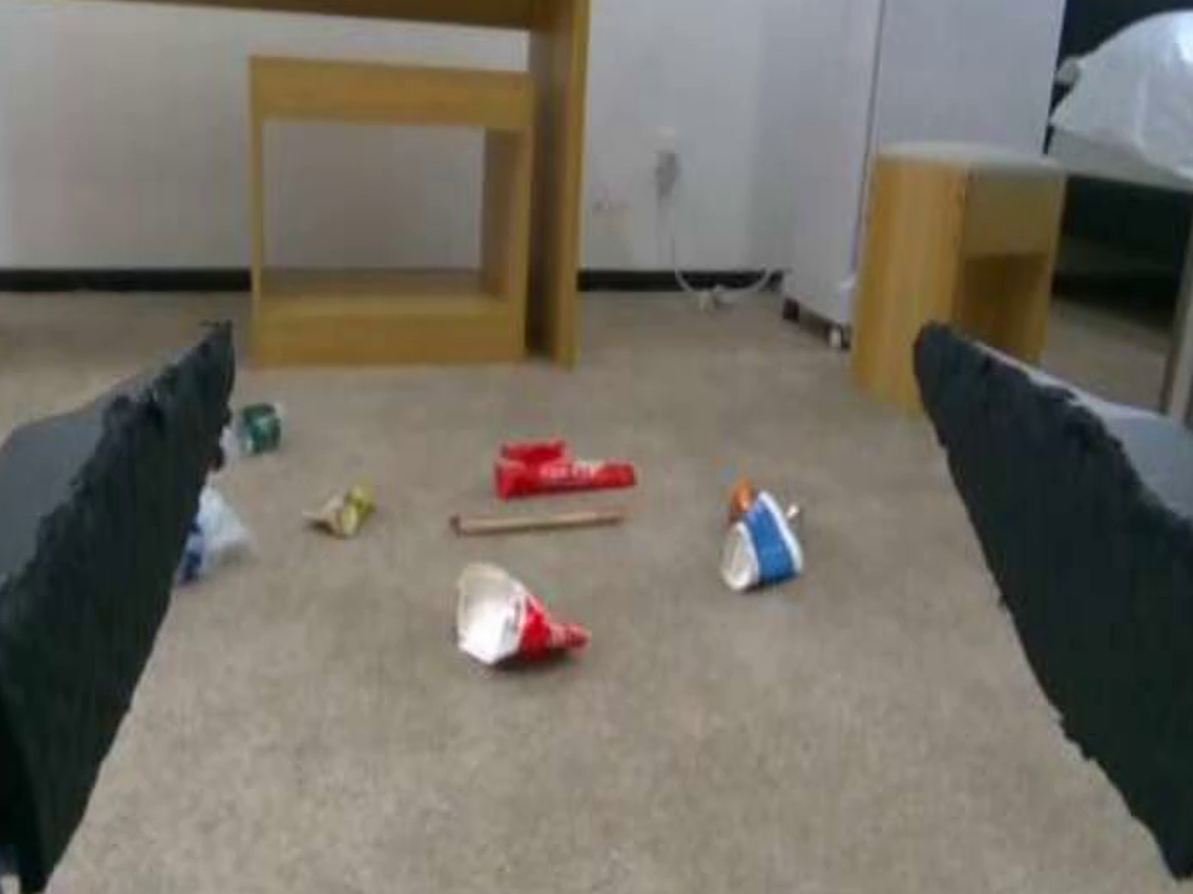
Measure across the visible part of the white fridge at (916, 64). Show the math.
Physical span: about 59.6 cm
Edges: (818, 48), (1050, 86)
Apparent span = sqrt((1050 - 818)^2 + (86 - 48)^2) = 235 px
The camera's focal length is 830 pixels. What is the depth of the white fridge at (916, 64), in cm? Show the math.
Distance = focal length * physical span / apparent span = 830 * 59.6 / 235 = 210.5 cm
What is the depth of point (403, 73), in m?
1.705
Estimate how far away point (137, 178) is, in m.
2.178
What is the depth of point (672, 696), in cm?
90.7
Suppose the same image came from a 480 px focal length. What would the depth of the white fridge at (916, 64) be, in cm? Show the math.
Distance = focal length * physical span / apparent span = 480 * 59.6 / 235 = 121.7 cm
